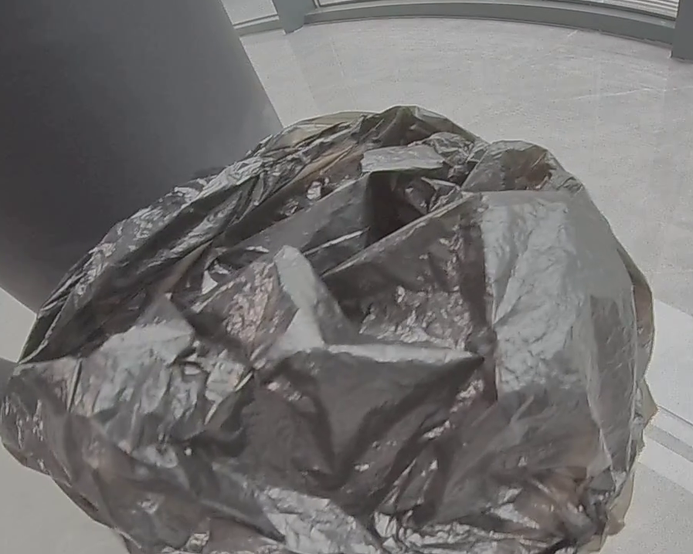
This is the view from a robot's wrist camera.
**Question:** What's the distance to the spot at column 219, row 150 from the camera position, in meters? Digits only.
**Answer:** 0.328

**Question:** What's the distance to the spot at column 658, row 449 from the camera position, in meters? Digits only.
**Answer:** 0.247

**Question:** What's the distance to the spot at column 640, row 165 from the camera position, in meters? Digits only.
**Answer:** 0.479

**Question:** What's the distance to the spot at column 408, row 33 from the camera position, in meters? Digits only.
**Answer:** 1.166

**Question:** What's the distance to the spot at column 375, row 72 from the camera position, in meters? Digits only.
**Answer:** 1.008

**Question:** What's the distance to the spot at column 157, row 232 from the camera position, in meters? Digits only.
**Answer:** 0.171

